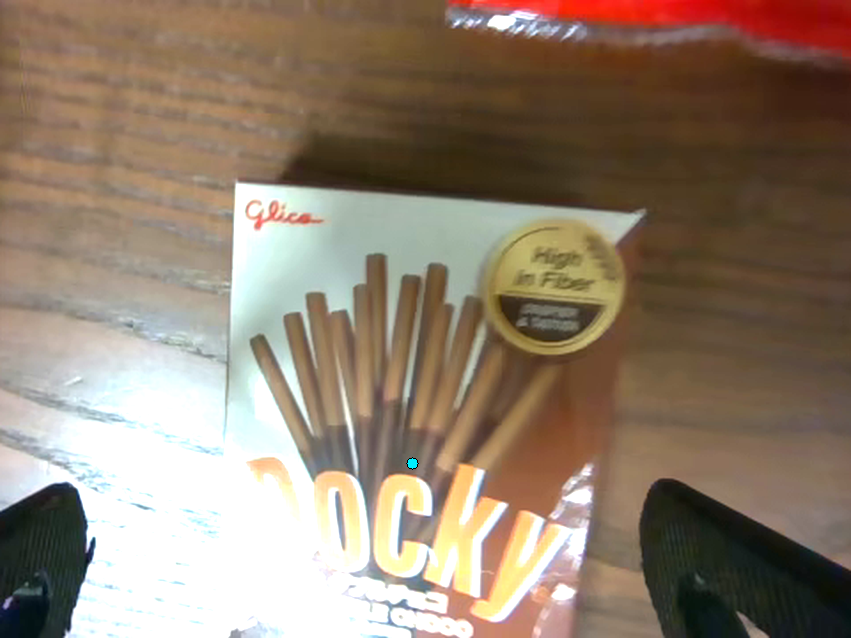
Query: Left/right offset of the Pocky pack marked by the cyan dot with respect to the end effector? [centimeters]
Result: 1.2 cm to the right
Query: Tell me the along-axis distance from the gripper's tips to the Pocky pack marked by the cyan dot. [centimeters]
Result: roughly 2.2 cm
